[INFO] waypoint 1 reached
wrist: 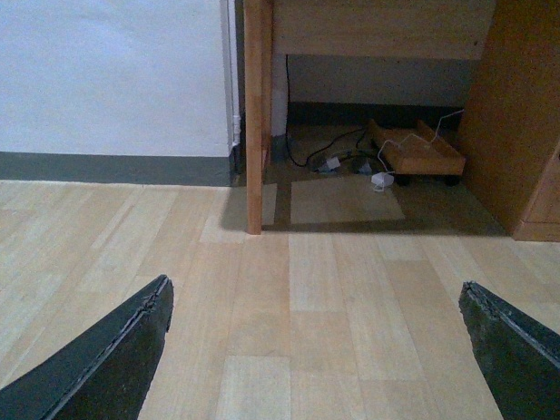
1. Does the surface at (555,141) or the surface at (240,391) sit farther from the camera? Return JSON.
{"answer": "surface at (555,141)"}
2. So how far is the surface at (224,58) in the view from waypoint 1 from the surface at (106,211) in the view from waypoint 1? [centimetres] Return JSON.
{"answer_cm": 58.5}
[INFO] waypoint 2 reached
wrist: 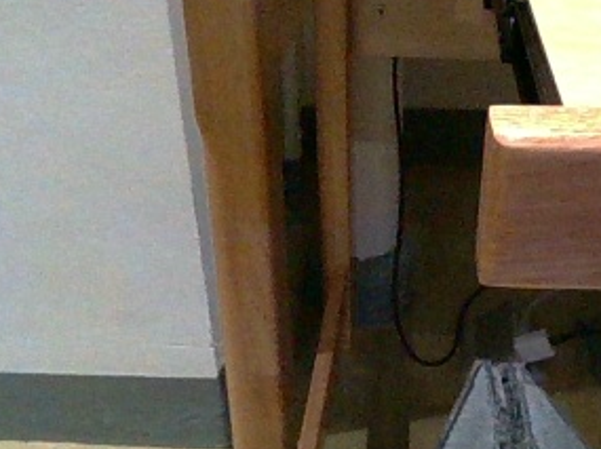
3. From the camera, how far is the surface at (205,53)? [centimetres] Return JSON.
{"answer_cm": 44.3}
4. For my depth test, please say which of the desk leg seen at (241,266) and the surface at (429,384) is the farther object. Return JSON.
{"answer": "surface at (429,384)"}
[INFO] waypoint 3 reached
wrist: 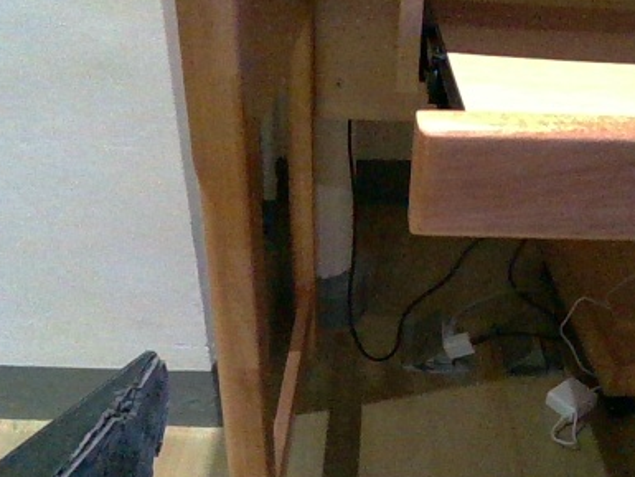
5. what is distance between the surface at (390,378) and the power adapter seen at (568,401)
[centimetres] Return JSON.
{"answer_cm": 28.7}
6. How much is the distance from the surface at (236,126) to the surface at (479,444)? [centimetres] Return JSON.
{"answer_cm": 71.2}
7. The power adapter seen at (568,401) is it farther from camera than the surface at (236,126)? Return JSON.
{"answer": true}
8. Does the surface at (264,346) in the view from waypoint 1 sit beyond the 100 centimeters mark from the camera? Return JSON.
{"answer": false}
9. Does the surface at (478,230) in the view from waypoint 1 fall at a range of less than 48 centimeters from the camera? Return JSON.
{"answer": false}
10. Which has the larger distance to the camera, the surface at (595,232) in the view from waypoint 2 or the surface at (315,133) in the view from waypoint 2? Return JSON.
{"answer": "surface at (315,133) in the view from waypoint 2"}
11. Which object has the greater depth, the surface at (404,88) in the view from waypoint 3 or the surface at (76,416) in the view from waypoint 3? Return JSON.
{"answer": "surface at (404,88) in the view from waypoint 3"}
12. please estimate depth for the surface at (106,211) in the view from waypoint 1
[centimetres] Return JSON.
{"answer_cm": 112.0}
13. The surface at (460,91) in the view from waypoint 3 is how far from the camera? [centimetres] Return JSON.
{"answer_cm": 33.4}
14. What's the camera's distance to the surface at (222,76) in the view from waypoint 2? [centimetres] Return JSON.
{"answer_cm": 44.8}
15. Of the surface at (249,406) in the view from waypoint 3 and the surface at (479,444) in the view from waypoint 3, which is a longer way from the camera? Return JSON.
{"answer": "surface at (479,444) in the view from waypoint 3"}
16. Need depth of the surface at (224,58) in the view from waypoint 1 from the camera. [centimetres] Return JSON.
{"answer_cm": 104.9}
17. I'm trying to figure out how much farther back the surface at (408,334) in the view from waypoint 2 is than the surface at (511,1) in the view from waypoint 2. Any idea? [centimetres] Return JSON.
{"answer_cm": 83.9}
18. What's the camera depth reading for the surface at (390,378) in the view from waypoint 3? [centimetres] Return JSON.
{"answer_cm": 109.5}
